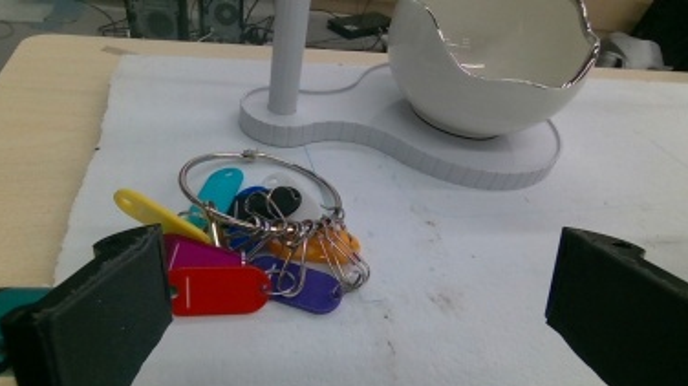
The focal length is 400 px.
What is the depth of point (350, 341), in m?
0.176
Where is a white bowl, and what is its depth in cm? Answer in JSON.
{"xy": [491, 59], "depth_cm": 32.1}
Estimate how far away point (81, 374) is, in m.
0.061
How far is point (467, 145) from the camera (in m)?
0.284
